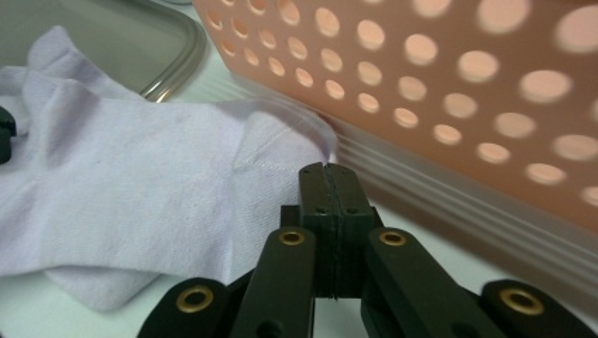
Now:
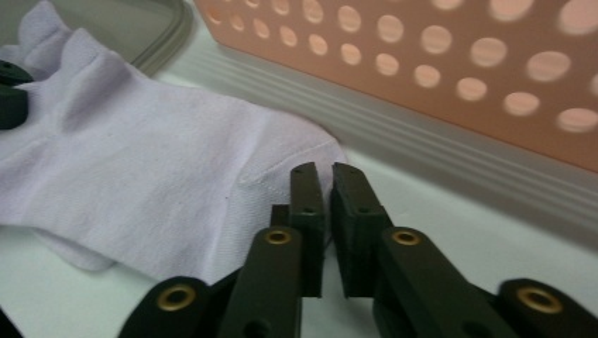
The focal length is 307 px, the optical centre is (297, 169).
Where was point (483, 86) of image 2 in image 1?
[497, 146]
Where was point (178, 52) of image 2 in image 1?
[190, 78]
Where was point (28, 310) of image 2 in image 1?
out of view
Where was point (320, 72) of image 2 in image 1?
[332, 110]
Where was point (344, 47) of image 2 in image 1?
[358, 93]
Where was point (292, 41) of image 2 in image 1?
[305, 80]
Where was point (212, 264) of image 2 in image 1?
hidden
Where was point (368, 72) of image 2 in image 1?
[381, 117]
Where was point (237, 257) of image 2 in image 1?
hidden
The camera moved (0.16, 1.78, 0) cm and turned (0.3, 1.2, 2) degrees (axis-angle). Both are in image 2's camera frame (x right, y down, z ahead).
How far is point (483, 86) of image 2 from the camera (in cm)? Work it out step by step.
Same point in image 1: (497, 146)
Lens distortion: small
Without the rotation = (497, 146) rotated by (-0.3, -1.2, -2) degrees = (487, 141)
Parallax in y = 141 − 86 = 55 px
Pixels from centre = 141 − 169 = -28 px
Depth = (focal length × move down − pixels from centre × move ahead) ÷ parallax = (307 × 1.78 − (-28) × 0) ÷ 55 = (546.46 − 0) ÷ 55 = 546.46 ÷ 55 = 9.9 cm
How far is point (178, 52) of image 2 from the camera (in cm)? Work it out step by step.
Same point in image 1: (190, 78)
Lens distortion: small
Without the rotation = (190, 78) rotated by (-0.3, -1.2, -2) degrees = (180, 83)
Parallax in y = 83 − 52 = 31 px
Pixels from centre = 83 − 169 = -86 px
Depth = (focal length × move down − pixels from centre × move ahead) ÷ parallax = (307 × 1.78 − (-86) × 0) ÷ 31 = (546.46 − 0) ÷ 31 = 546.46 ÷ 31 = 17.6 cm
